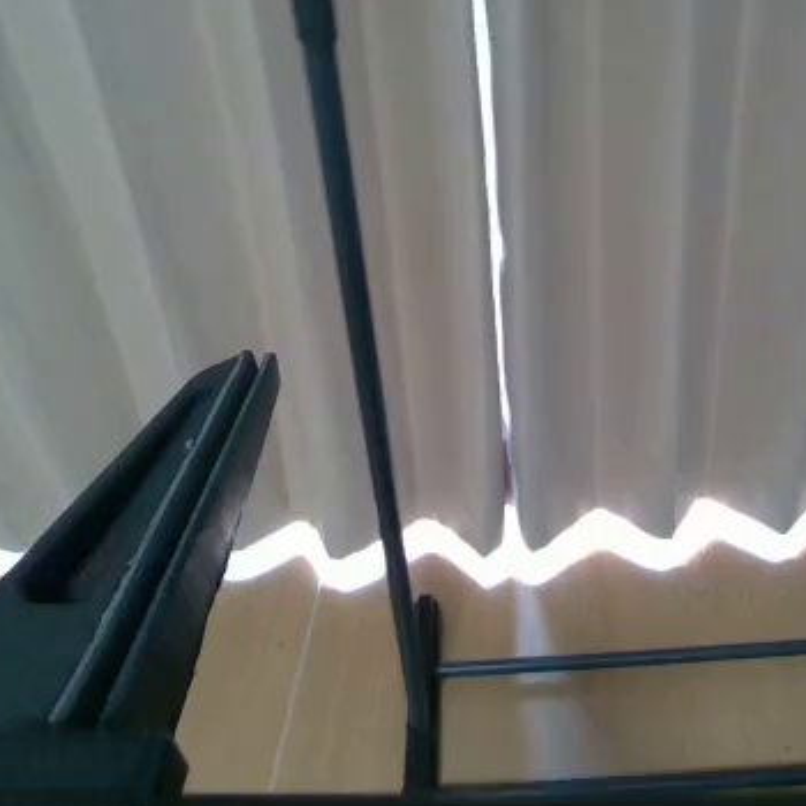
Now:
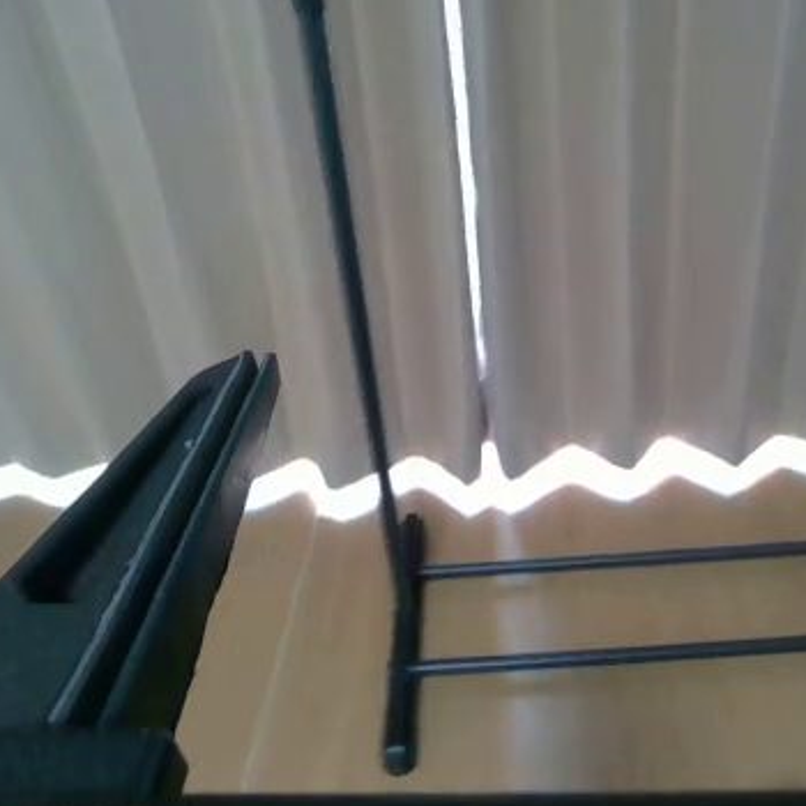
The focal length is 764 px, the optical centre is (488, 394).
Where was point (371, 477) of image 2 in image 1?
[379, 544]
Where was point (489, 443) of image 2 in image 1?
[511, 507]
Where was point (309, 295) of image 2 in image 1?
[307, 349]
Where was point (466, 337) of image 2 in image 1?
[488, 391]
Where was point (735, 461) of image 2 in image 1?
[784, 528]
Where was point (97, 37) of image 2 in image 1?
[53, 54]
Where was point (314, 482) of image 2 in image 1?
[314, 550]
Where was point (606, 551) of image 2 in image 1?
[646, 634]
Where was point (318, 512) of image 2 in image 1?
[321, 582]
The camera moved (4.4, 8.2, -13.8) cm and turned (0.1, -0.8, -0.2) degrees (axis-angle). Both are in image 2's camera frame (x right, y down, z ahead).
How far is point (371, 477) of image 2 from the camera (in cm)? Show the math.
Match in image 1: (379, 544)
Lens distortion: small
Without the rotation = (379, 544) rotated by (-0.1, 0.8, 0.2) degrees = (389, 545)
Disparity in y = 545 - 477 = 68 px
Pixels from centre = 545 - 394 = 151 px
Depth = (focal length * move down - pixels from centre * move ahead) / disparity = (764 * 8.2 - 151 * (-13.8)) / 68 = (6264.8 - (-2083.8)) / 68 = 8348.6 / 68 = 122.8 cm
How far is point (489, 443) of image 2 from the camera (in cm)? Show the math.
Match in image 1: (511, 507)
Lens distortion: small
Without the rotation = (511, 507) rotated by (-0.1, 0.8, 0.2) degrees = (521, 509)
Disparity in y = 509 - 443 = 66 px
Pixels from centre = 509 - 394 = 115 px
Depth = (focal length * move down - pixels from centre * move ahead) / disparity = (764 * 8.2 - 115 * (-13.8)) / 66 = (6264.8 - (-1587)) / 66 = 7851.8 / 66 = 119.0 cm
